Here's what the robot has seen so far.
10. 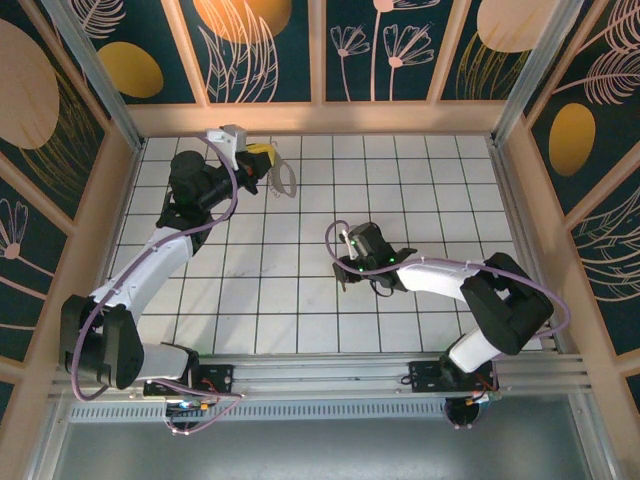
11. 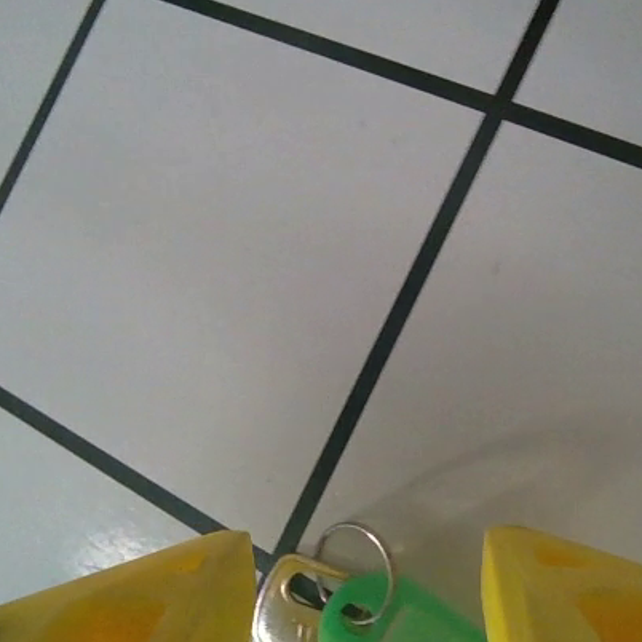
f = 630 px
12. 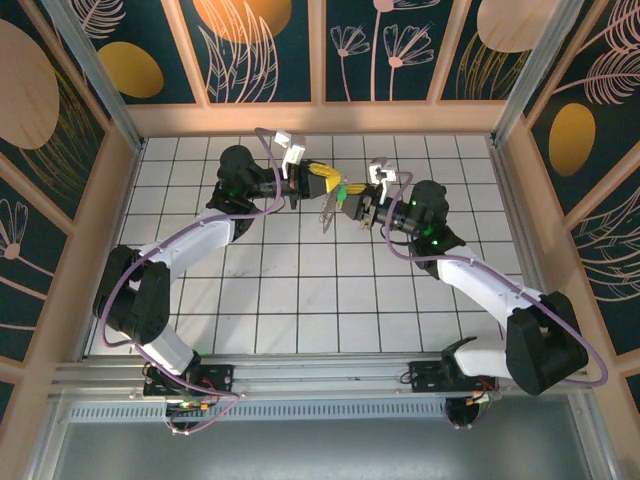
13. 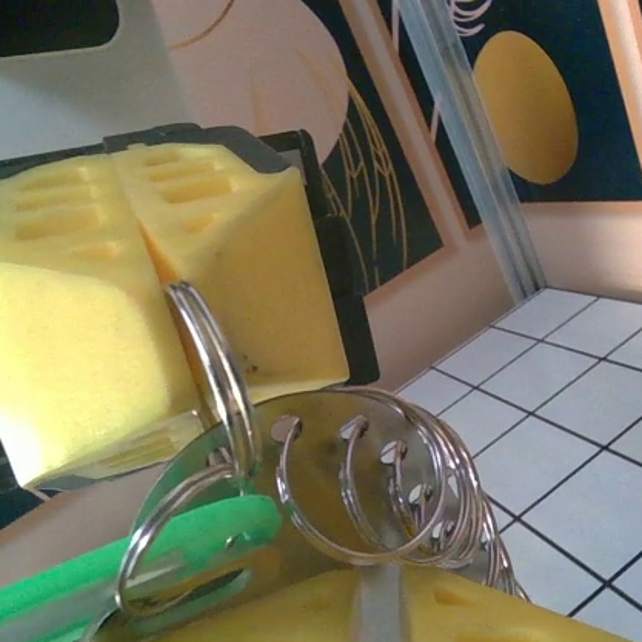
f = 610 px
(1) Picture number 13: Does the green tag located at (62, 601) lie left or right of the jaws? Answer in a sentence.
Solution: The lateral correction needed for the green tag located at (62, 601) is to the left.
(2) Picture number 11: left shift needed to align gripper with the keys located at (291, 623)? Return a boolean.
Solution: True
